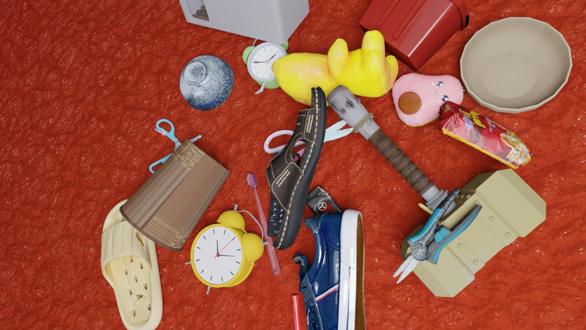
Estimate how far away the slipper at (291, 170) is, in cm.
67.1
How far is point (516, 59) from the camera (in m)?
0.63
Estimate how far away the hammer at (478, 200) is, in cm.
62.2
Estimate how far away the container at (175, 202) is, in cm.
76.1
